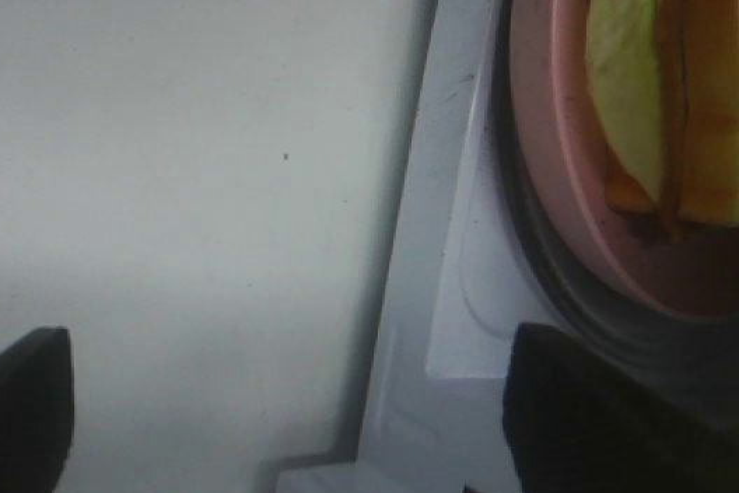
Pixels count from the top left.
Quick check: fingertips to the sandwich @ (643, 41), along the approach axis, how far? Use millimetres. Around 153 mm
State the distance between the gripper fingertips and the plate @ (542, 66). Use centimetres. Around 14.3 cm
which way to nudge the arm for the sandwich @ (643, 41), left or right Right
